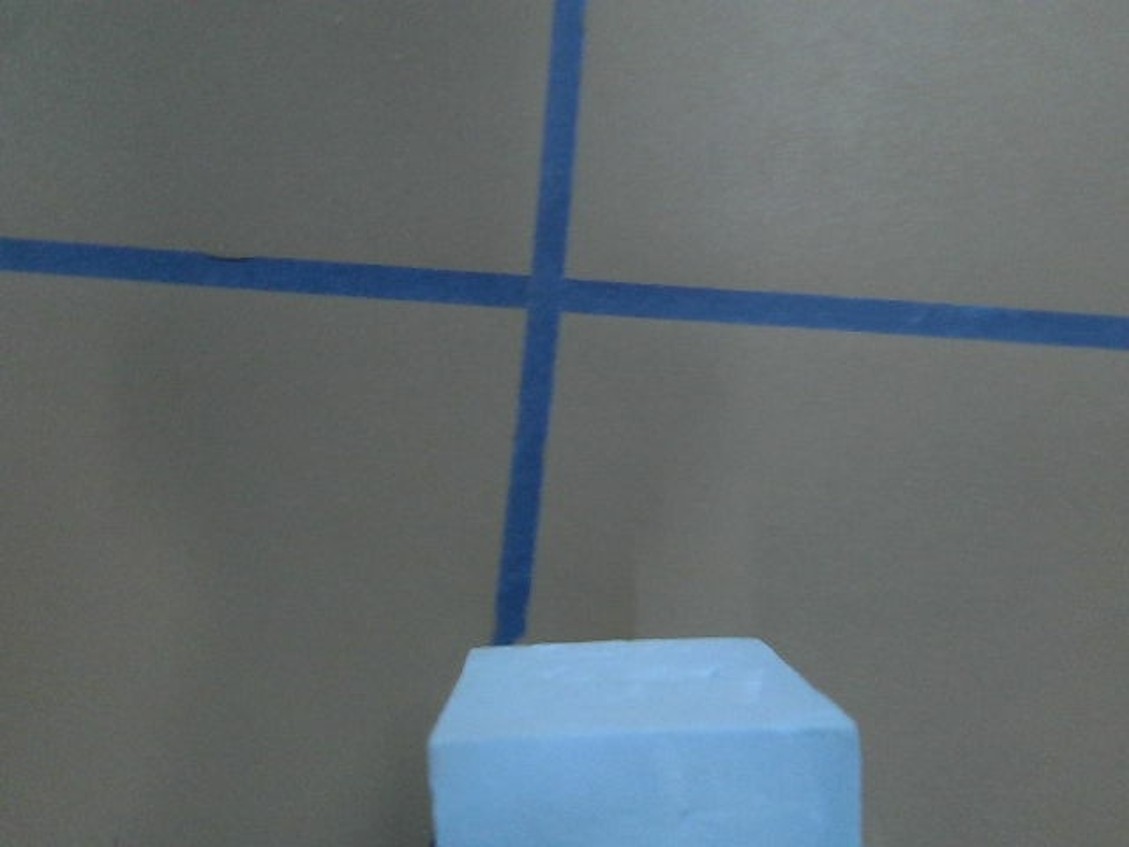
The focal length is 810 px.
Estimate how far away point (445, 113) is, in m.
0.243
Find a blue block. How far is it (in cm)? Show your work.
Pixel: (715, 724)
Edges: (431, 742), (858, 742)
Span in the image = 858 − 431 = 427 px
Real span ≈ 6.9 cm
Distance = focal length × real span / span in the image = 810 × 6.9 / 427 = 13.1 cm
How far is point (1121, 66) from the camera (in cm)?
24.2
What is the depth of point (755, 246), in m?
0.240
